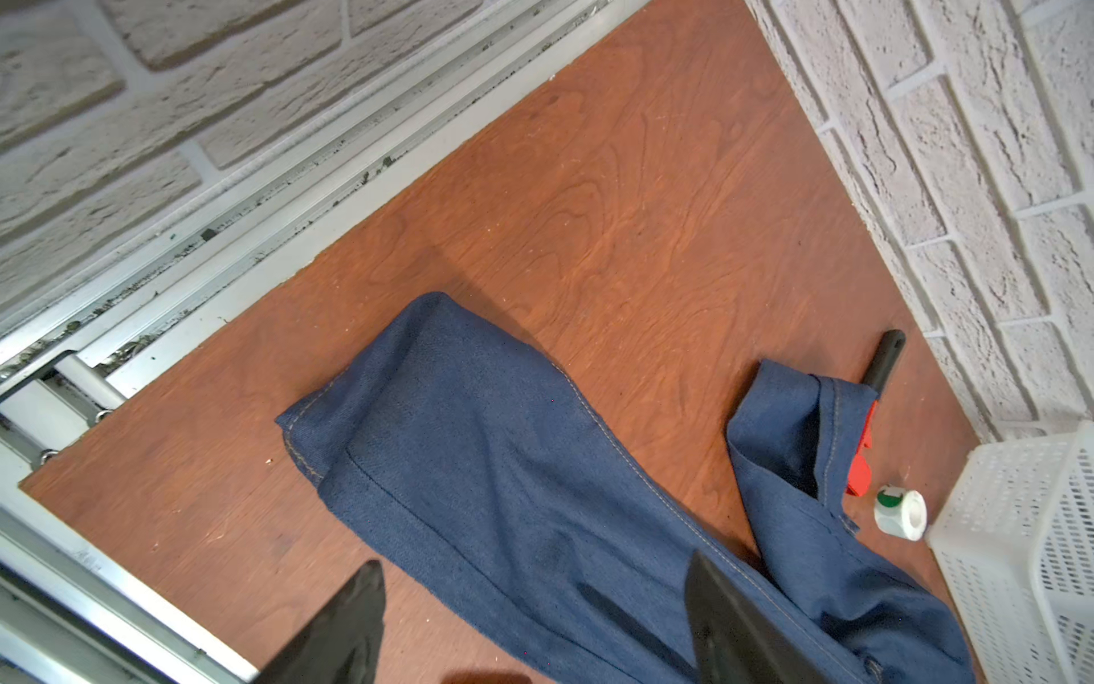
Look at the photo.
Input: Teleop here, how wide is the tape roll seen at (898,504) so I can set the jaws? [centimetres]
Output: I'd say 6.4 cm.
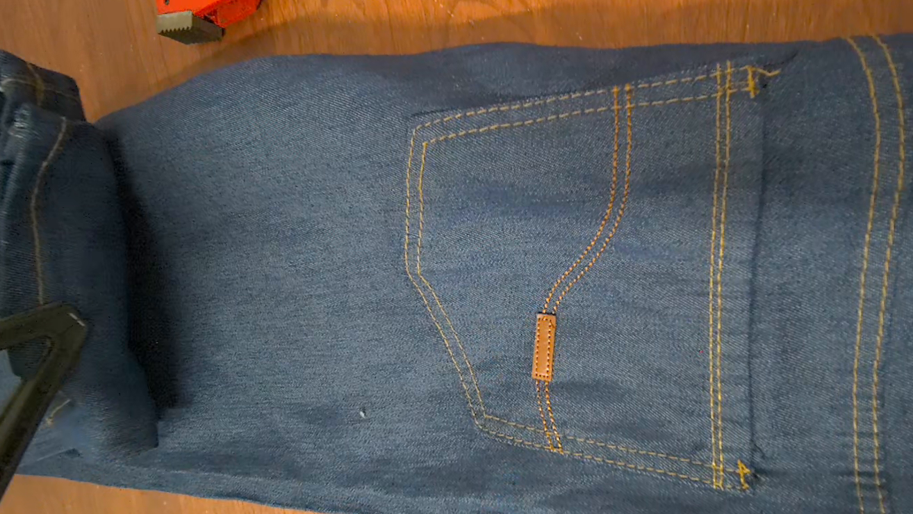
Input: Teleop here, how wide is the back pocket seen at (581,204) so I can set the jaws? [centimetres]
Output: I'd say 14.7 cm.
